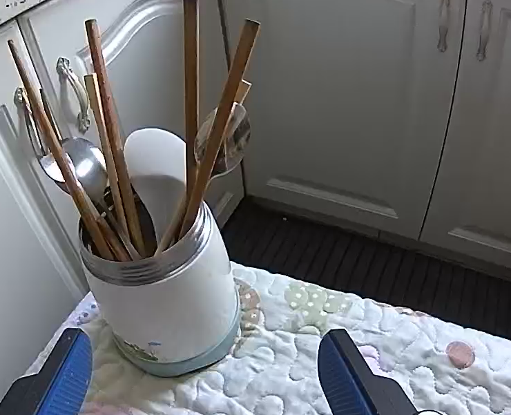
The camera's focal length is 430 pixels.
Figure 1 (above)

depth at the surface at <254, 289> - 359 mm
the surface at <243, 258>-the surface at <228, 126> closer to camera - the surface at <228, 126>
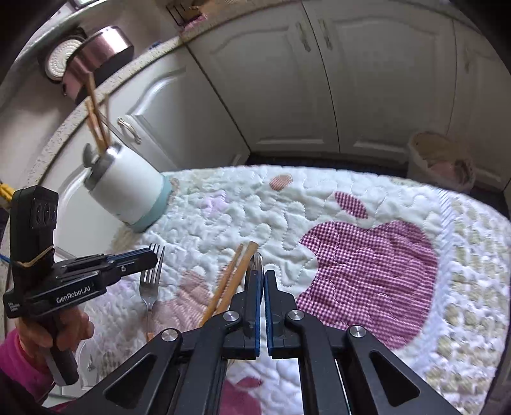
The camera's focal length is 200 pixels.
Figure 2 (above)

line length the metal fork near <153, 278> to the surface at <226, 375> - 126 mm
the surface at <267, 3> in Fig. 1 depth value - 732 mm
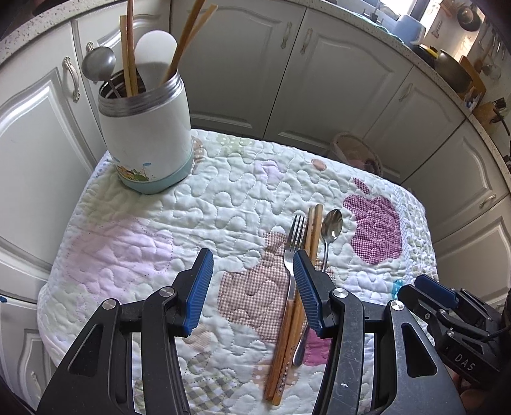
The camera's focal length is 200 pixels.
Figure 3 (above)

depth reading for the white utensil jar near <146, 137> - 154 mm
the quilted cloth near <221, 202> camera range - 231 mm
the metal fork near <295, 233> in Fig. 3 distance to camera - 227 mm
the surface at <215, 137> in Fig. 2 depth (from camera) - 755 mm
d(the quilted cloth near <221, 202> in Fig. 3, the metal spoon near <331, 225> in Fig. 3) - 135 mm
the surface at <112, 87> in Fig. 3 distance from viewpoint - 134 mm
